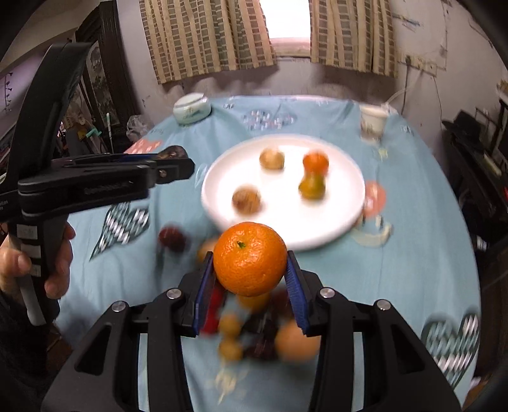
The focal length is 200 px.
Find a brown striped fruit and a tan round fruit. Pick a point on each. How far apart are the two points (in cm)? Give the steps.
Brown striped fruit: pixel (246, 198), depth: about 26.3 cm
Tan round fruit: pixel (271, 158), depth: about 33.3 cm
Difference across the image: about 8.4 cm
Depth difference = 33.3 - 26.3 = 7.0 cm
Straight-line distance = sqrt(difference across the image^2 + depth difference^2) = sqrt(8.4^2 + 7.0^2) = 10.9 cm
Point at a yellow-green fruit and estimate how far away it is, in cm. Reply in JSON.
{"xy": [312, 187], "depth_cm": 26.7}
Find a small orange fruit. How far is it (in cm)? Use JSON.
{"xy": [315, 162], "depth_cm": 30.3}
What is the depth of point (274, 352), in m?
0.15
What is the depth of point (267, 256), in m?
0.10
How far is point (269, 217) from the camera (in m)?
0.28
